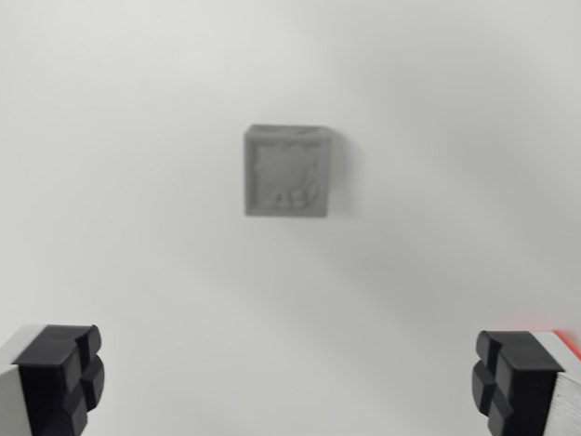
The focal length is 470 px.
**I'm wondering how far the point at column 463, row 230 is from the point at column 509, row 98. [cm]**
Straight line: 10.2 cm.

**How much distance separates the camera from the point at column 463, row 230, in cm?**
About 36.4 cm.

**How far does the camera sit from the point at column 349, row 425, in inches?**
Close to 16.3 in.

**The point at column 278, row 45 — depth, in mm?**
328 mm or so.

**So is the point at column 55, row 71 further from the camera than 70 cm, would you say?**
No.

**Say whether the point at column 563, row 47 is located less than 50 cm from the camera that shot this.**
Yes.

